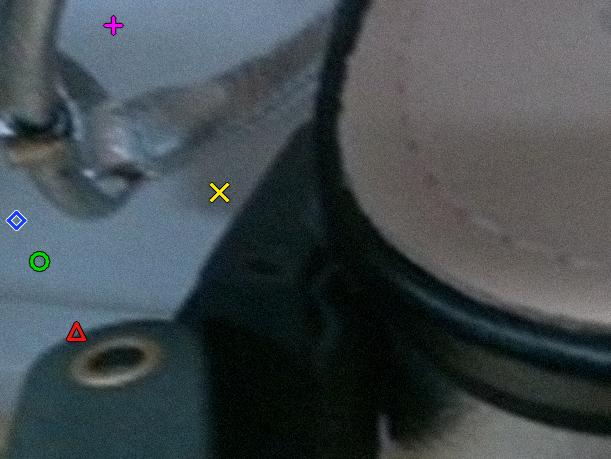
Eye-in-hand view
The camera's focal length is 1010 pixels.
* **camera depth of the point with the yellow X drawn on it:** 14.3 centimetres
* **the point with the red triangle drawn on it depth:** 14.1 centimetres
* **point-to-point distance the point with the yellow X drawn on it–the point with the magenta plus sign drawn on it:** 4.7 centimetres
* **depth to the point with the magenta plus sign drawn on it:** 17.5 centimetres
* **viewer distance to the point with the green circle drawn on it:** 15.0 centimetres
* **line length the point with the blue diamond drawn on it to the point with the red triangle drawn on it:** 2.3 centimetres
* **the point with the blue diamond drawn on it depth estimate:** 15.5 centimetres
